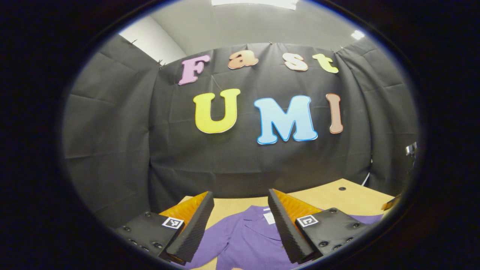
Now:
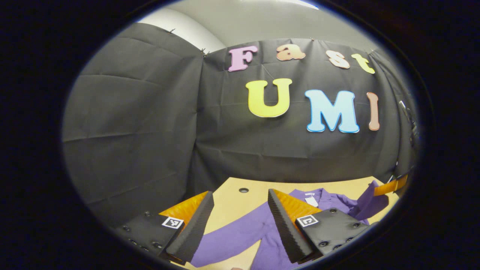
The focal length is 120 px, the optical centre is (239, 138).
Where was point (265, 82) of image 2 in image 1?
[212, 95]
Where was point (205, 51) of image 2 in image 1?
[162, 63]
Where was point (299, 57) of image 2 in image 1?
[251, 64]
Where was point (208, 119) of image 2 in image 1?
[159, 137]
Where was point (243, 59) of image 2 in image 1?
[194, 70]
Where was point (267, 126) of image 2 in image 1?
[216, 141]
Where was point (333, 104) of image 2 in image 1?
[285, 112]
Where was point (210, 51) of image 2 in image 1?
[166, 62]
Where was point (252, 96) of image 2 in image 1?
[199, 111]
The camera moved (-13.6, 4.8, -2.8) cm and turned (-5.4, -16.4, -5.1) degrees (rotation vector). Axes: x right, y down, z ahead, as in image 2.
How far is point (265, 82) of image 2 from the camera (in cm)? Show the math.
Match in image 1: (212, 95)
Lens distortion: too large to triangulate
Depth by eye ≈ 84.7 cm
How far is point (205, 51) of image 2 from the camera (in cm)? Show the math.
Match in image 1: (162, 63)
Lens distortion: too large to triangulate
Depth by eye ≈ 130.8 cm
